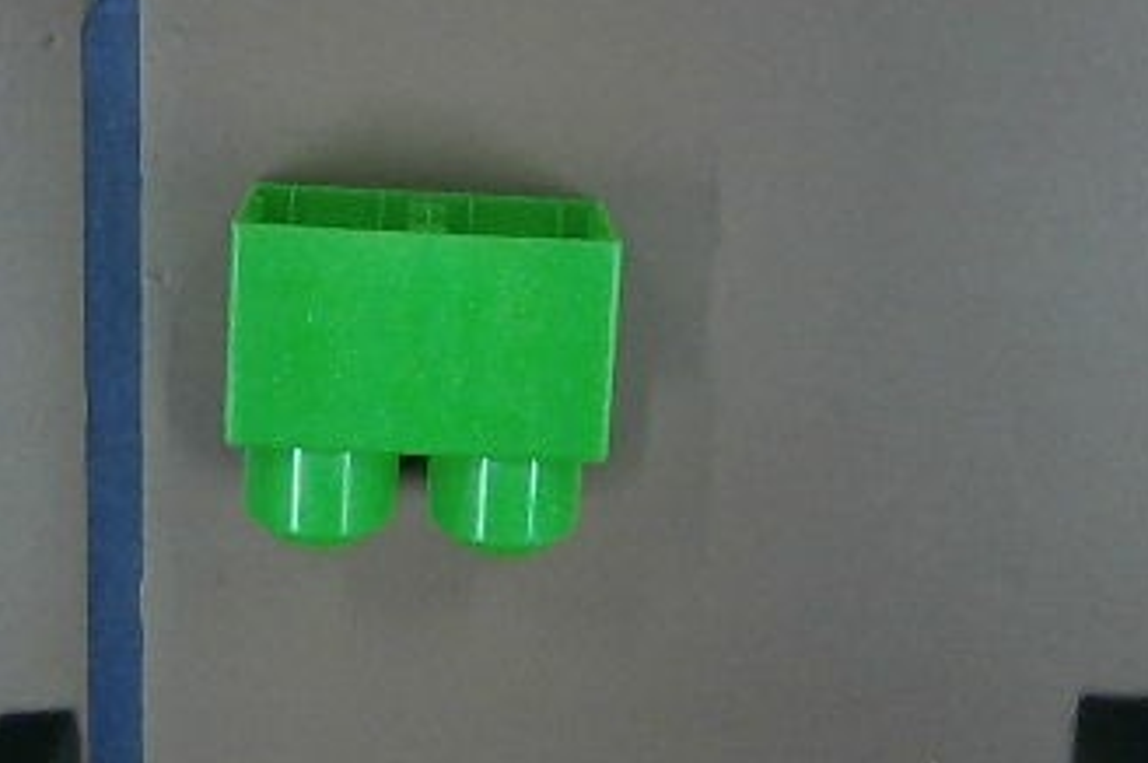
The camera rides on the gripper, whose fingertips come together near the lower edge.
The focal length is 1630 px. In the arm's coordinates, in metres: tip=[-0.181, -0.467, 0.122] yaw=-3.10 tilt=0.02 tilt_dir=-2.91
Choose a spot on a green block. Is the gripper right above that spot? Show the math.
Green block: pixel (407, 320)
Where the gripper would land: (509, 441)
Gap right in the image ≈ -0.016 m
Gap up in the image ≈ 0.021 m
Image right, in the arm's axes = (cos(yaw), sin(yaw)) = (cos(-3.10), sin(-3.10)) = (-0.999, -0.042)
Image up, in the arm's axes = (-sin(yaw), cos(yaw)) = (0.042, -0.999)
Move = gap right × image right + gap up × image up = -0.016 × (-0.999, -0.042) + 0.021 × (0.042, -0.999) = (0.017, -0.020) m
Goal = tip + move = (-0.181, -0.467) + (0.017, -0.020) = (-0.164, -0.487) m
Distance to move = √(0.017² + (-0.020)²) = 0.026 m
Lined up (within 0.02 m)? 0.026 ≥ 0.02, so no
